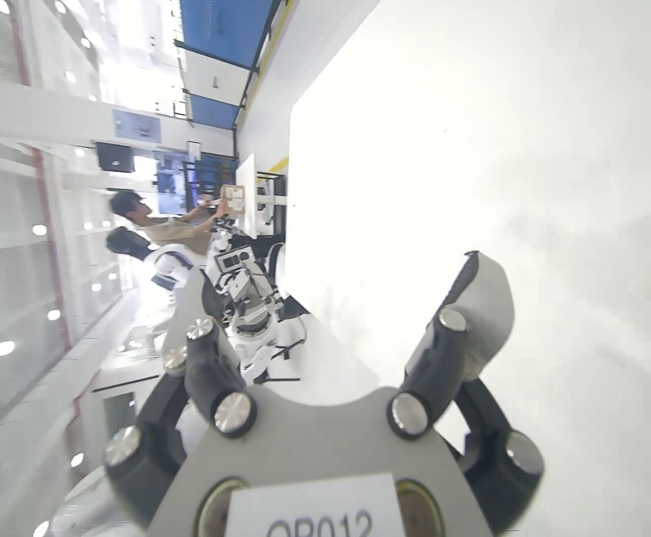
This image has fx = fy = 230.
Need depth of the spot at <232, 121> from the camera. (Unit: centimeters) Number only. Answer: 426.8
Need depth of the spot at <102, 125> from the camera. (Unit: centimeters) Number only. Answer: 349.0
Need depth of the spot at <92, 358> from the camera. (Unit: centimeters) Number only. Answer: 362.7
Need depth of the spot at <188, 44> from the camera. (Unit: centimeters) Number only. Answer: 275.8
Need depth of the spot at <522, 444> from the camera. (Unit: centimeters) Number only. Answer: 6.5
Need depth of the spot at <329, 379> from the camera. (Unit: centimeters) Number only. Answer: 203.2
